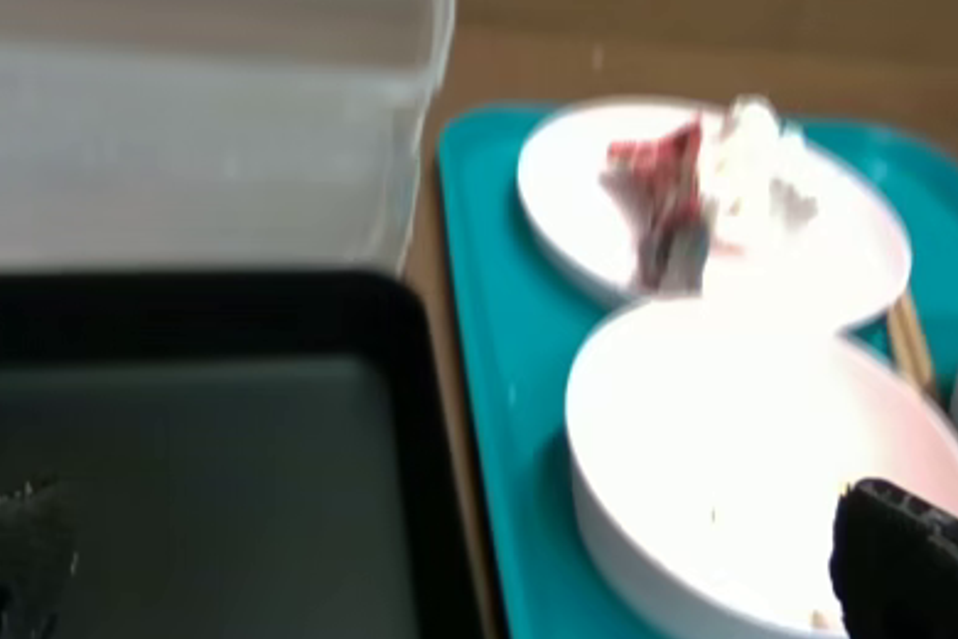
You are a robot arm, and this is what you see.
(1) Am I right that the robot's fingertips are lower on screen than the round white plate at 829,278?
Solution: yes
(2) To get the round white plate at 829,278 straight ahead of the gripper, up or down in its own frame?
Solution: down
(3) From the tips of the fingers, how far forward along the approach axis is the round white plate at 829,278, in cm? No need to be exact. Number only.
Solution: 26
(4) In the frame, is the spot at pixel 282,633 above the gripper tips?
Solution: no
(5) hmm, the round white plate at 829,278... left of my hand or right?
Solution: right
